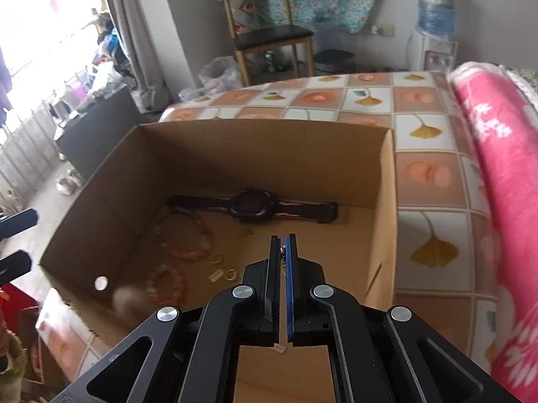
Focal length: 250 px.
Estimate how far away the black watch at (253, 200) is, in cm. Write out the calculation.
Real size ≈ 4.3 cm
Edge pixels: (250, 223), (255, 188)
Apparent size = √((255 − 250)² + (223 − 188)²) = 35 px
Depth = focal length × real size / apparent size = 250 × 4.3 / 35 = 30.7 cm
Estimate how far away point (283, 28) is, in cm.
120.1
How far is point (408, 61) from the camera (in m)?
1.461
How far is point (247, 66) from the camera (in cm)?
111.3
